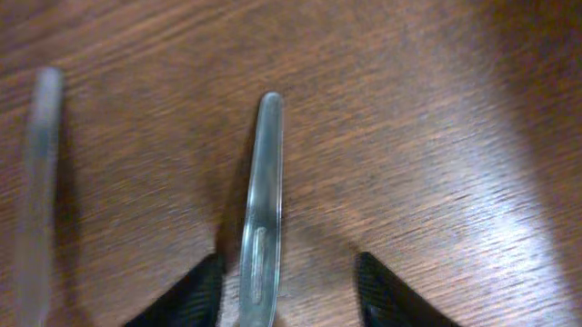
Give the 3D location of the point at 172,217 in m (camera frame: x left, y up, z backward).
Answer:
(0.040, -0.018, -0.098)

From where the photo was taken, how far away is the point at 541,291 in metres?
0.099

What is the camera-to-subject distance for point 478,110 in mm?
88

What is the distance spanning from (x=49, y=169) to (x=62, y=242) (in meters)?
0.026

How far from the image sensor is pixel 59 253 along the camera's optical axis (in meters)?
0.103

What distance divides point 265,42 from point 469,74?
6.1 cm

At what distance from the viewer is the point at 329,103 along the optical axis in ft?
0.293

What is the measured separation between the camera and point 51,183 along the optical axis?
97 mm

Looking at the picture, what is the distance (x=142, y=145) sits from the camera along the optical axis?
0.094 m

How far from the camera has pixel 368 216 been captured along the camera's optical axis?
9.6 cm

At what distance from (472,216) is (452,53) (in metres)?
0.052

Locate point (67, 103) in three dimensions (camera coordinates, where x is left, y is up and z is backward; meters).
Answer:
(0.070, 0.019, -0.092)

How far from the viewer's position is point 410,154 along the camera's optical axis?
0.092 m

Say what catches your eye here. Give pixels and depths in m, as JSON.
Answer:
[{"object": "metal spoon", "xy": [265, 192], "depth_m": 0.094}, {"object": "pale pink knife", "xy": [36, 183], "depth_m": 0.098}]

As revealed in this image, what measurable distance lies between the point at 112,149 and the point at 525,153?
0.426 ft
